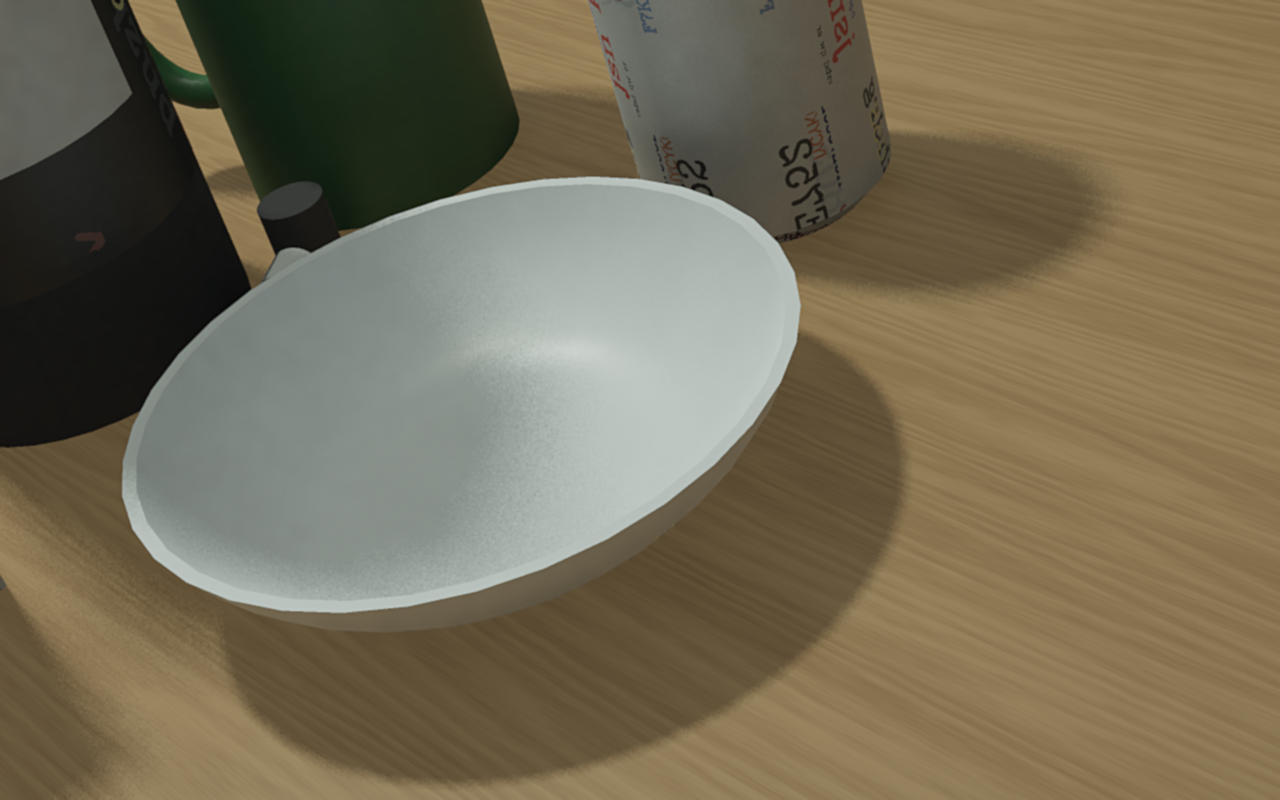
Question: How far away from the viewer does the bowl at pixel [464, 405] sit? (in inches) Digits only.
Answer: 18

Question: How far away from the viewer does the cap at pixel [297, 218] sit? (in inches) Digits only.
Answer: 21

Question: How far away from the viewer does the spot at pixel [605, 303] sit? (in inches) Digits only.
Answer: 18

